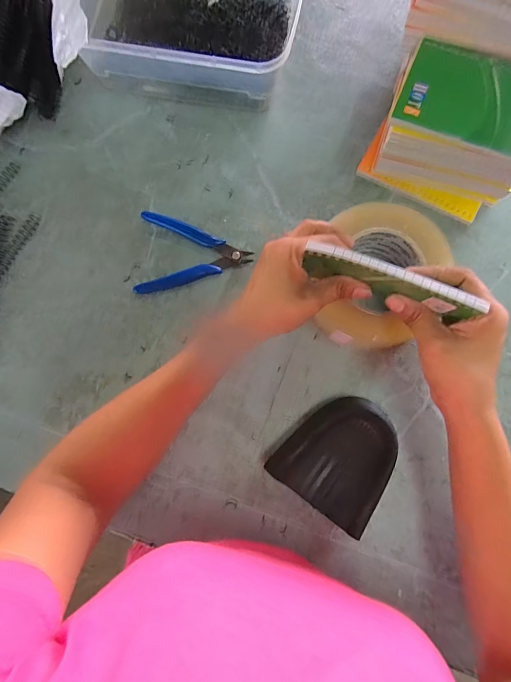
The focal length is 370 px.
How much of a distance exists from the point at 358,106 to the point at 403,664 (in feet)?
1.616

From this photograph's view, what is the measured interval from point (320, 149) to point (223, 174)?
0.364ft

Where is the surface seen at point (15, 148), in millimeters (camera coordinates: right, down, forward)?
(-273, -219, 423)

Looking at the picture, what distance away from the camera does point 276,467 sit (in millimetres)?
335

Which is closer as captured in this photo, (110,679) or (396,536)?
(110,679)

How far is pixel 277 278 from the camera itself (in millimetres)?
285

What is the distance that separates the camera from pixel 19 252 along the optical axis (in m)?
0.401

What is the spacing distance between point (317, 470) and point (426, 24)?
0.401m

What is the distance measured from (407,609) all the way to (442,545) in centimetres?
6.5

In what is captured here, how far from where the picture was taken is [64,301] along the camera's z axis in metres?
0.390

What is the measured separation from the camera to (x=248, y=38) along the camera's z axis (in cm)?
39.7

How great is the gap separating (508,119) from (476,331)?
18.6cm

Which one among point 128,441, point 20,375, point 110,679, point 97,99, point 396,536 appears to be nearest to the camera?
point 110,679

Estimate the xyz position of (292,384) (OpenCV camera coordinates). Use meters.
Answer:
(0.037, 0.043, 0.370)

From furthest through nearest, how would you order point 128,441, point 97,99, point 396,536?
point 97,99 → point 396,536 → point 128,441

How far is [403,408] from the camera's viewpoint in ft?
1.185

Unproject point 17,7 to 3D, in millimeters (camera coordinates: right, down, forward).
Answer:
(-259, -363, 402)

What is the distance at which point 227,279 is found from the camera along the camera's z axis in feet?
1.269

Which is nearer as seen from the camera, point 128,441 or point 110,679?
point 110,679

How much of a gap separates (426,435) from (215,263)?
270 millimetres

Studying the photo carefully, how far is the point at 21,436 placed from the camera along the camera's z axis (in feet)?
1.257

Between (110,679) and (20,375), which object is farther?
(20,375)

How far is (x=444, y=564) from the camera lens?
13.44 inches
